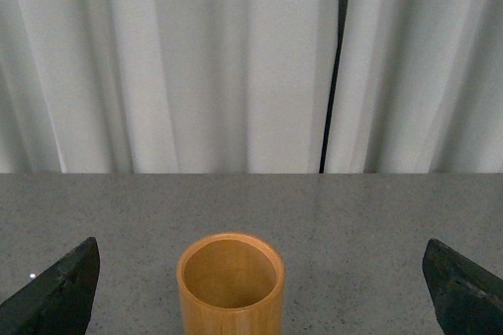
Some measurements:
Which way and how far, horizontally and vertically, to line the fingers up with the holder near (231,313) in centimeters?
left by 0.1 centimetres / down by 16.6 centimetres
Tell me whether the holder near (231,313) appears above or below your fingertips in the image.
below
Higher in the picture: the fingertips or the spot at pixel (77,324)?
the fingertips
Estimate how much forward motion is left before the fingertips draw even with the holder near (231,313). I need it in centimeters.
around 11.4 centimetres
